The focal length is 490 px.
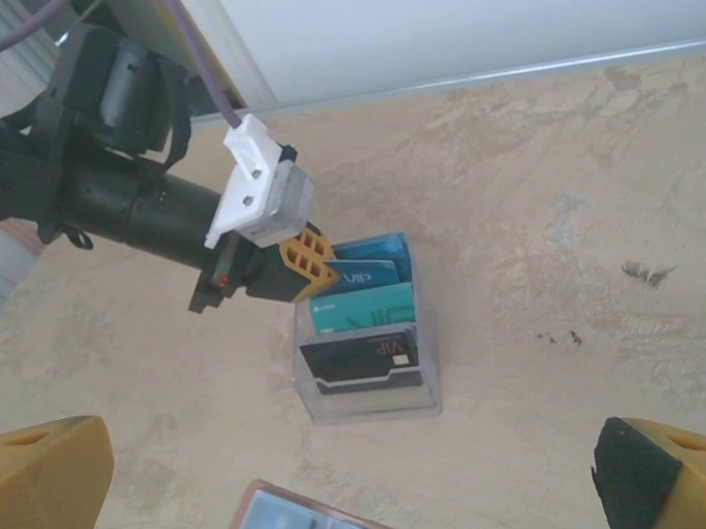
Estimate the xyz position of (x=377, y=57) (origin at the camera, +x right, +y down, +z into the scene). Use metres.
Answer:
(0.036, -0.303, 0.712)

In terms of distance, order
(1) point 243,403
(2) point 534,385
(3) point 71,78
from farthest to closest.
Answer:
(1) point 243,403 → (2) point 534,385 → (3) point 71,78

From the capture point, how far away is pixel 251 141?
0.28 meters

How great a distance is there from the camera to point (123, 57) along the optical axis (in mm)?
286

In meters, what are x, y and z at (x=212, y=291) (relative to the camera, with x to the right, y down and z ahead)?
(-0.093, 0.018, 0.325)

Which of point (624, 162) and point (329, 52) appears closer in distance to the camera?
point (624, 162)

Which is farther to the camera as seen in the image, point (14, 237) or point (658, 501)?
point (14, 237)

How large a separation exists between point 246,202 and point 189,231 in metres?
0.06

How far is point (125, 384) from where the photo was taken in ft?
1.66

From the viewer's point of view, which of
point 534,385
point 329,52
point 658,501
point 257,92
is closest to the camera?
point 658,501

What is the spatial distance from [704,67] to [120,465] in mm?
670

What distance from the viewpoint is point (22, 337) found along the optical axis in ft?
2.05

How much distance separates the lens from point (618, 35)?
0.58 m

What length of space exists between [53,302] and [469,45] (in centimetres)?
65.4

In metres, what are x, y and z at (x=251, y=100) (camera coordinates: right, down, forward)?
(-0.179, -0.289, 0.860)

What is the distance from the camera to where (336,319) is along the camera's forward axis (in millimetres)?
389

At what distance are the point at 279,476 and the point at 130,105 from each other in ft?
0.94

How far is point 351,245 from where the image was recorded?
39.9 centimetres

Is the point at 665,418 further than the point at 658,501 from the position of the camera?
Yes

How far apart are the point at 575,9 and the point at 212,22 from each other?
1.689 feet

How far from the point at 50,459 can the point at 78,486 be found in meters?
0.01

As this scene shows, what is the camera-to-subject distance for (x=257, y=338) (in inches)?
18.72

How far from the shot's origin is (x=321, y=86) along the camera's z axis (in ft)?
2.59
